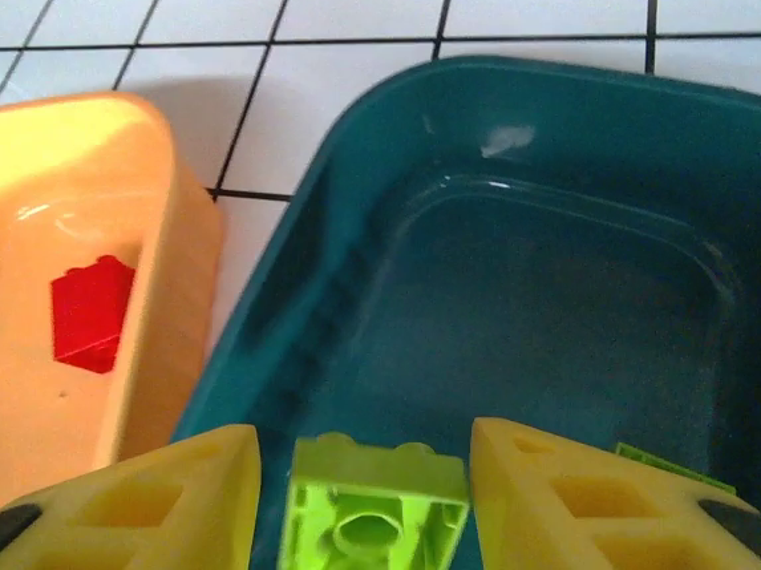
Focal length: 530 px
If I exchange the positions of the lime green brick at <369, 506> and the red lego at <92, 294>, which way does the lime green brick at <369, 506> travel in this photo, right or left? left
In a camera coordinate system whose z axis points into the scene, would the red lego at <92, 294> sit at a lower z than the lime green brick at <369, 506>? no
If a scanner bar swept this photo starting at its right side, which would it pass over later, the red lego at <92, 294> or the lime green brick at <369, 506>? the red lego
